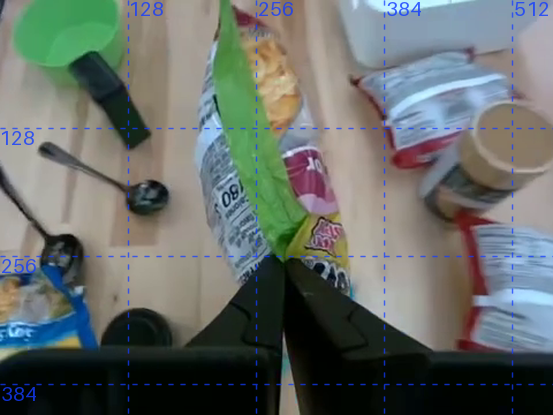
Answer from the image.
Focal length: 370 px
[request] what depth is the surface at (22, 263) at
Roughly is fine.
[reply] About 34 centimetres from the camera.
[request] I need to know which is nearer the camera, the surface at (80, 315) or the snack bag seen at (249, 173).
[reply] The snack bag seen at (249, 173) is nearer the lens.
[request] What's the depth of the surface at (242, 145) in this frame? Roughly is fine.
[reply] The depth is 12 centimetres.
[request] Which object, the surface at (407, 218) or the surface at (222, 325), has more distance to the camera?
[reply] The surface at (407, 218) lies farther out.
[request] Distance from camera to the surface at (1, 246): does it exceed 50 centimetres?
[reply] no
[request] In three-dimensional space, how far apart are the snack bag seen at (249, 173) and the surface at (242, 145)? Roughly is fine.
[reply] Around 1 centimetre.
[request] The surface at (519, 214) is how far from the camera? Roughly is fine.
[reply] Depth: 36 centimetres.
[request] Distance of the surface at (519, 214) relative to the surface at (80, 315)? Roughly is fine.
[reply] Just about 40 centimetres.
